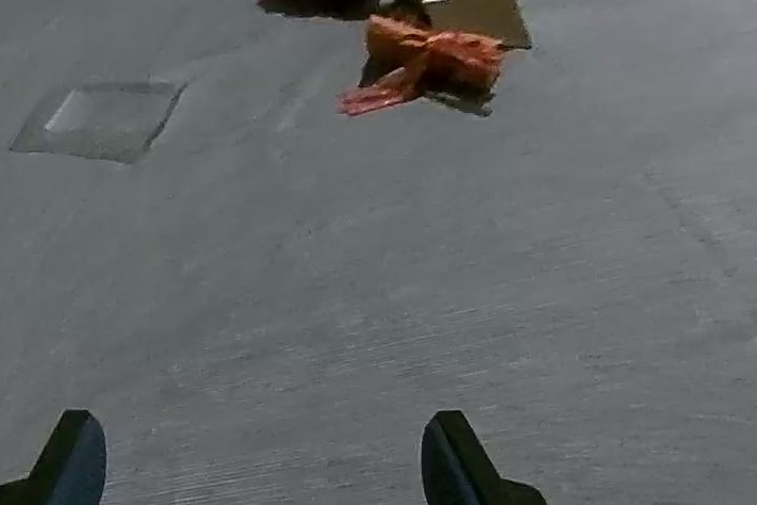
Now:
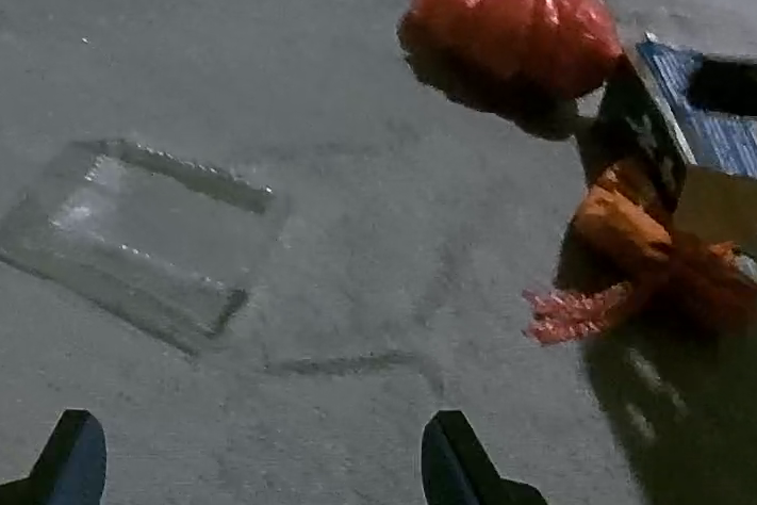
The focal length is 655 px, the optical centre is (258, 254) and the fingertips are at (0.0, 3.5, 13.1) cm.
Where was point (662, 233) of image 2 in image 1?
[414, 30]
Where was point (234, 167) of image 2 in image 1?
[150, 76]
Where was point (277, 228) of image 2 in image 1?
[177, 96]
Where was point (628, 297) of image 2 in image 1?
[405, 76]
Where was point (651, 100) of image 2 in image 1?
out of view
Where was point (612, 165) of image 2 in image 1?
[389, 13]
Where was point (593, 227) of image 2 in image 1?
[373, 43]
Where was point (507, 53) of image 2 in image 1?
out of view
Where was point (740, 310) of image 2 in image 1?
[485, 67]
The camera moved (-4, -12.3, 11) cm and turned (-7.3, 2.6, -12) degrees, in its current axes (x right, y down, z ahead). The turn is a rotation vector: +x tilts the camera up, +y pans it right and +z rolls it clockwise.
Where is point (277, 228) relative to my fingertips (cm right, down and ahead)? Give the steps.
In image 1: (177, 96)
Lens distortion: small
Without the rotation = (177, 96) rotated by (7.3, -2.6, 12) degrees = (188, -14)
Parallax in y = -14 - 228 = -242 px
Pixels from centre = -14 - 254 = -268 px
Depth = (focal length * move down - pixels from centre * move ahead) / parallax = (655 * (-12.3) - (-268) * 11) / (-242) = (-8056.5 - (-2948)) / (-242) = -5108.5 / (-242) = 21.1 cm
Right of the camera = (x - centre x) * depth / focal length = (277 - 258) * 21.1 / 655 = 0.6 cm
Down from the camera = (y - centre y) * depth / focal length = (228 - 254) * 21.1 / 655 = -0.8 cm
Offset = (right, down, depth) - fingertips = (0.6, -0.8, 21.1) - (0.0, 3.5, 13.1) = (0.6, -4.3, 8.0) cm
Would the fingertips close on that exact spot? no
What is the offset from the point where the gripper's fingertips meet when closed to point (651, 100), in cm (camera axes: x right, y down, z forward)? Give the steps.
In image 1: out of view, so can't triangulate
Estimated depth ~ 19.2 cm
Right of the camera ~ 13.6 cm
Down from the camera ~ -5.3 cm
Offset = (right, down, depth) - fingertips = (13.6, -5.3, 19.2) - (0.0, 3.5, 13.1) = (13.6, -8.8, 6.1) cm
Would the fingertips close on that exact spot? no
